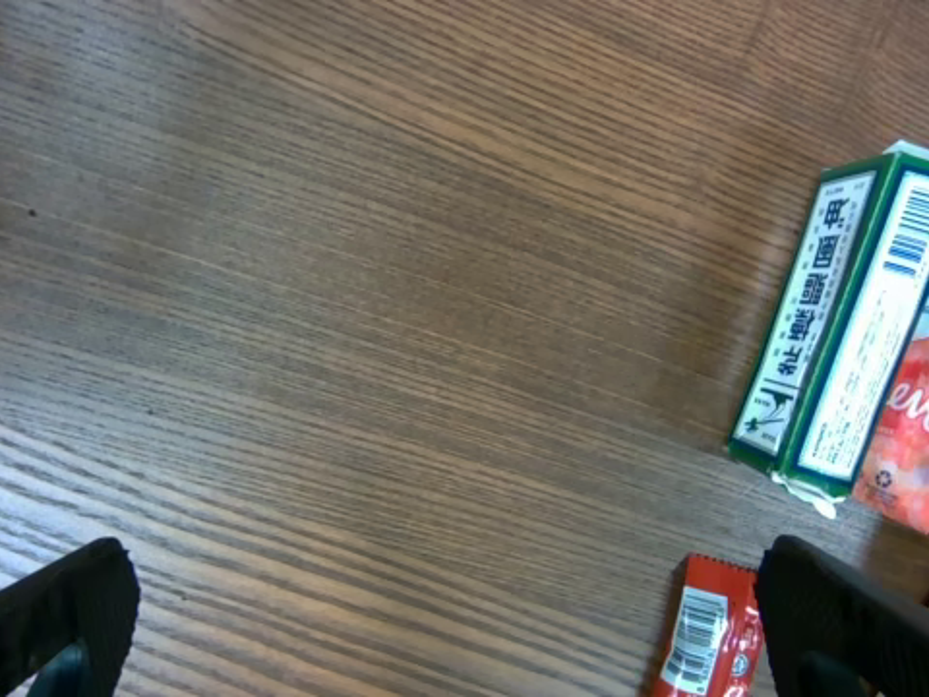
If we only count the gripper's forward direction, how far is the red sachet @ (717, 632) from the fingertips? In cm, please.
It's 7 cm.
Robot: what's my move to the green box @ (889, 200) in my own frame, on all axes? In cm, please.
Should be 12 cm right, 3 cm up and 10 cm forward.
Tell me whether the red sachet @ (717, 632) is left or right of the end effector.
The red sachet @ (717, 632)? right.
